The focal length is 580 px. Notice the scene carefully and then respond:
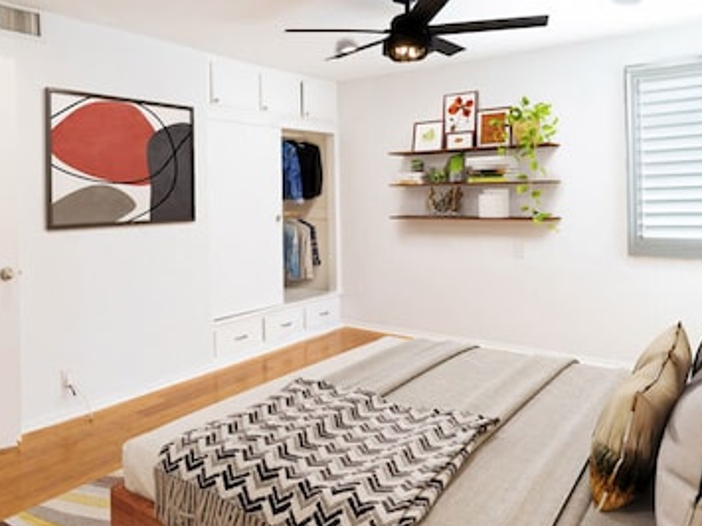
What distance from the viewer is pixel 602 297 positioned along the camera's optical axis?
15.3 ft

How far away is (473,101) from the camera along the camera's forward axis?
491 centimetres

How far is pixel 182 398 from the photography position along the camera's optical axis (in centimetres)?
379

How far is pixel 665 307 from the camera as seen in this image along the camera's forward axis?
14.7 feet

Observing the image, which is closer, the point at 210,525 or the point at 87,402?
the point at 210,525

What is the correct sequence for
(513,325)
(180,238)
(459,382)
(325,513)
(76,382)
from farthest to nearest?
(513,325), (180,238), (76,382), (459,382), (325,513)

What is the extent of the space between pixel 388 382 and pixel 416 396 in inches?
5.4

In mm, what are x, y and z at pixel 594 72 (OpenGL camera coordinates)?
(1753, 1428, -4484)

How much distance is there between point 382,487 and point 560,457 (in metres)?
0.57

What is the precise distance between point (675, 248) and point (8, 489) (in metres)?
4.34

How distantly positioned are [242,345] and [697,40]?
12.7 ft

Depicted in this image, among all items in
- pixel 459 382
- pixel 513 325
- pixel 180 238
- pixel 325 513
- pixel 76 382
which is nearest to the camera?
pixel 325 513

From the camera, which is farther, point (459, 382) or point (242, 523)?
point (459, 382)

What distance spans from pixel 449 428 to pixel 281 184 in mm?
3478

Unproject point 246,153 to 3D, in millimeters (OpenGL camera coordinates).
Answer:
(-870, 900, -4571)

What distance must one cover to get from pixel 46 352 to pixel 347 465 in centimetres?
237

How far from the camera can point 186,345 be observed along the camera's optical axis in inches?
164

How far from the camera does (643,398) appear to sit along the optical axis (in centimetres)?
154

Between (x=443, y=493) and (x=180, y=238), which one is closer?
(x=443, y=493)

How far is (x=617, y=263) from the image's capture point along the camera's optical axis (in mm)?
4595

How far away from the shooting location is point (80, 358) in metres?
3.42

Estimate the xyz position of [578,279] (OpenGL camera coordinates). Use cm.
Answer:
(166, -10, -474)

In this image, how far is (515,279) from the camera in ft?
16.3
